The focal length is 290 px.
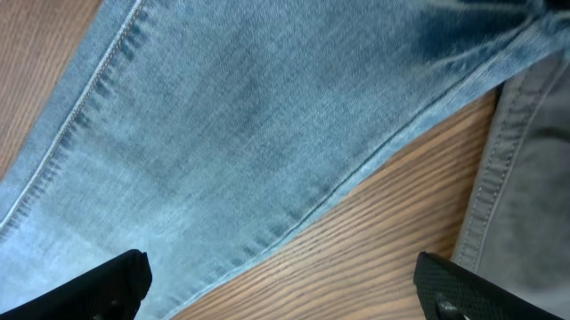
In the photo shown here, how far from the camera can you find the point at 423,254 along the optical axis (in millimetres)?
92

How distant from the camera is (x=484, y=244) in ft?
0.470

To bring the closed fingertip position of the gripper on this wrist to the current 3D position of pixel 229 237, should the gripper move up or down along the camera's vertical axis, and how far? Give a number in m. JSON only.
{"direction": "down", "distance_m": 0.021}

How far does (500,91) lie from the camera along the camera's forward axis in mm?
125

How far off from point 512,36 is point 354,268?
15.9cm

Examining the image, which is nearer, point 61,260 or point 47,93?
point 47,93

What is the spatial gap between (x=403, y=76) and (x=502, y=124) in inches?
1.91

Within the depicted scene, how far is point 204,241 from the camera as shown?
209 mm

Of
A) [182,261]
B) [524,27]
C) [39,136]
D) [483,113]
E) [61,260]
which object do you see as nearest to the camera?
[524,27]

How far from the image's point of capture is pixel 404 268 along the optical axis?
195 mm

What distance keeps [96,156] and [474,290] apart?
20.1 cm

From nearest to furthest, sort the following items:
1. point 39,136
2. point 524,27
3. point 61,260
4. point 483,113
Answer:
point 524,27 → point 483,113 → point 39,136 → point 61,260

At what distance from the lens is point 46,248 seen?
0.248m

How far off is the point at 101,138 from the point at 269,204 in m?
0.109

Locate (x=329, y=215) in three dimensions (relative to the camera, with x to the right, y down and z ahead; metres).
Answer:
(0.029, 0.035, 0.178)

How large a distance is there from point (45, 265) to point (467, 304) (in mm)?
334

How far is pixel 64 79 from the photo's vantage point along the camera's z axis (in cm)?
15.5

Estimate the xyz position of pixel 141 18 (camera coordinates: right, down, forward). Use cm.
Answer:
(-6.5, -6.5, 13.1)

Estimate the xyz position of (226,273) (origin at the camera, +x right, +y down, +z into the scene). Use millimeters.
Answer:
(-44, 90, 226)

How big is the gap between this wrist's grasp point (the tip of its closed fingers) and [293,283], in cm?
14.0

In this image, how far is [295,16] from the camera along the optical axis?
4.79 inches

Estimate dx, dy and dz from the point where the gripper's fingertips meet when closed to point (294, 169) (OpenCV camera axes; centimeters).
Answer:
(0.7, -2.9, 6.8)

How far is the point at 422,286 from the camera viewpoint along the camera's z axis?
92 mm

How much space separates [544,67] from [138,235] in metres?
0.253

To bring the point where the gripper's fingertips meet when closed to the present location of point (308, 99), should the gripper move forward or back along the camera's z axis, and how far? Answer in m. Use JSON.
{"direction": "forward", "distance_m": 0.046}

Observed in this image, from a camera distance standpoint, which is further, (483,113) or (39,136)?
(39,136)

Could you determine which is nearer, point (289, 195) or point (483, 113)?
point (483, 113)
